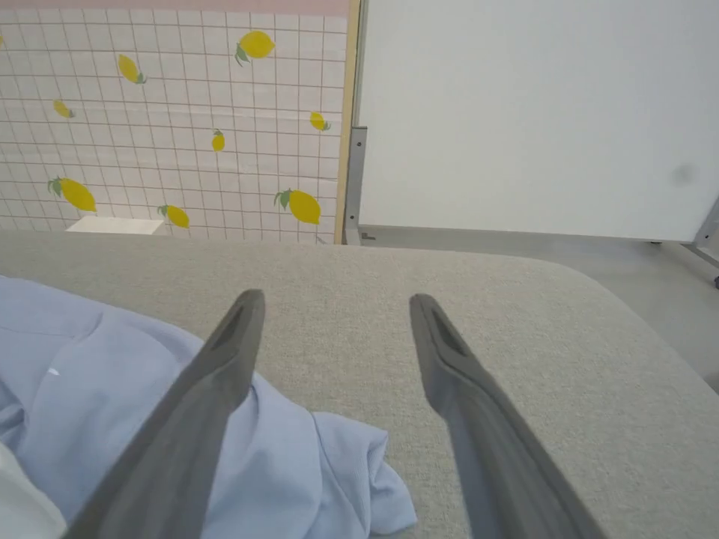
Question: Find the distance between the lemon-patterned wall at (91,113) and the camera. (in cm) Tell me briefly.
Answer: Roughly 78.3 cm.

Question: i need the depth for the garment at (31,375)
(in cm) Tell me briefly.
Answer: About 15.6 cm from the camera.

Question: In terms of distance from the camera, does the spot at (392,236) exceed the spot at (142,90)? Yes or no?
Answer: yes

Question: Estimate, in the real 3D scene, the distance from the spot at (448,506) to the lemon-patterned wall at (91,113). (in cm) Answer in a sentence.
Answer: They're about 100.5 cm apart.

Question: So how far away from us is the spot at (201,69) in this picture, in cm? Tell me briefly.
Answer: Roughly 75.7 cm from the viewpoint.

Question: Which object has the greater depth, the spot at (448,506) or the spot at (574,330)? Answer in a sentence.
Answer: I'd go with the spot at (574,330).

